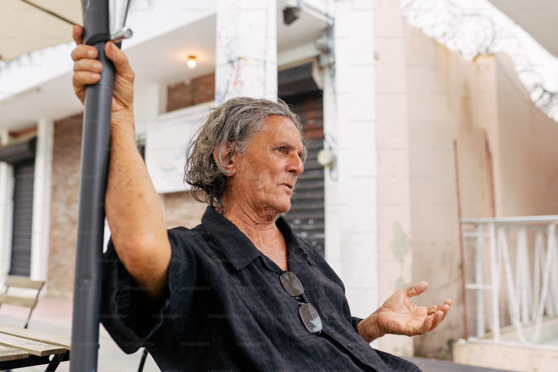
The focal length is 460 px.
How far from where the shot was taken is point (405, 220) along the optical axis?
14.6 ft

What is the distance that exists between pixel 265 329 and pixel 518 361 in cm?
412

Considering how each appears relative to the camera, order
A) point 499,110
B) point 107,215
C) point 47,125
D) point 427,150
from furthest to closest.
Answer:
point 47,125, point 499,110, point 427,150, point 107,215

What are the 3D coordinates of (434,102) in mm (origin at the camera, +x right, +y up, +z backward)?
(2056, 1100, -6074)

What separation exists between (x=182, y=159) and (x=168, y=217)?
1.21 meters

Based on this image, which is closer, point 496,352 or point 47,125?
point 496,352

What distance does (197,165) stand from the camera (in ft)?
6.27

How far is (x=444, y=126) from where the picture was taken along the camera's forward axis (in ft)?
20.4

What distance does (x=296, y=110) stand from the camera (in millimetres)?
6223

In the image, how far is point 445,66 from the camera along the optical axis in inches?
251

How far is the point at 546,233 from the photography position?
6793mm

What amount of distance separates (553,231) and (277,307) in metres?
4.07

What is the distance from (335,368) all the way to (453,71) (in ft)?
19.5

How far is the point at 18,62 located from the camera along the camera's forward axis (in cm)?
859

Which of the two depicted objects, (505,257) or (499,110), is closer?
(505,257)

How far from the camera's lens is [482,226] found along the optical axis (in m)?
6.12

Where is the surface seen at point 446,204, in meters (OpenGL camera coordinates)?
(2.20, -0.24, -6.05)

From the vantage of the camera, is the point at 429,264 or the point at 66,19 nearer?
the point at 66,19

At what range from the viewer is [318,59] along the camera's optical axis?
230 inches

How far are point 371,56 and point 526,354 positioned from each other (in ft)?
10.7

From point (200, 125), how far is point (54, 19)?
135 cm

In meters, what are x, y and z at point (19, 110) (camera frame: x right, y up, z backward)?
(-5.49, 1.59, -9.71)

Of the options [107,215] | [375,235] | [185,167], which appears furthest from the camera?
[375,235]
